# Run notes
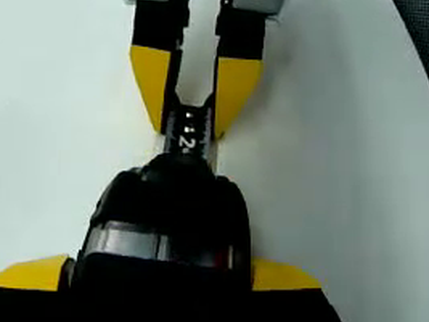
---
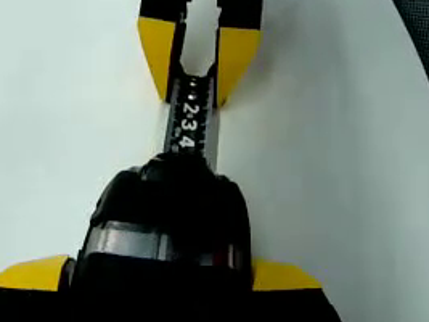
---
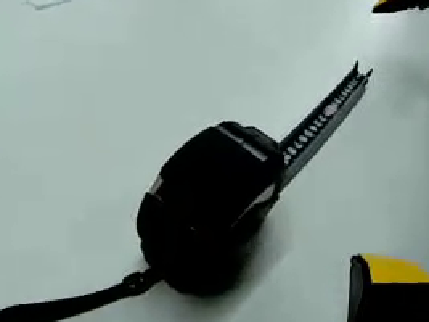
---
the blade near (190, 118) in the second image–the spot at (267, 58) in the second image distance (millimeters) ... 74
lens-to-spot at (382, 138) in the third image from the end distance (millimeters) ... 201
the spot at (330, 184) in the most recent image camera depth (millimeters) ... 275
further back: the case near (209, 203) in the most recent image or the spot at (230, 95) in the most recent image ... spot at (230, 95) in the most recent image
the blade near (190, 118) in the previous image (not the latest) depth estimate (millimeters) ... 187
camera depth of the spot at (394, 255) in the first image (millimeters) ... 169
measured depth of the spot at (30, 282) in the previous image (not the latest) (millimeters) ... 83
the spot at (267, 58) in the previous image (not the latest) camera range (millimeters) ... 219
